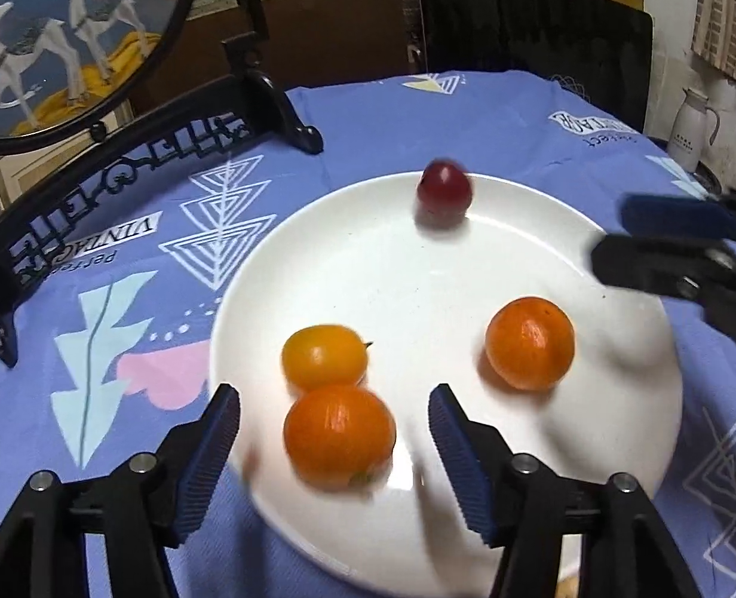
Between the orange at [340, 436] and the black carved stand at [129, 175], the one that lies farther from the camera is the black carved stand.
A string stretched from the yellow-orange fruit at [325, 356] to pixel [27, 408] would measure 250 mm.
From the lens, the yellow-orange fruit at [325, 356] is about 158 mm away.
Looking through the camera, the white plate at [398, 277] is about 229 mm away.
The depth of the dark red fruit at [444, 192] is 229 mm.
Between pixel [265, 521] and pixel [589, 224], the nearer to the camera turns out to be pixel [265, 521].
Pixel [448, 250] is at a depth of 240 mm.
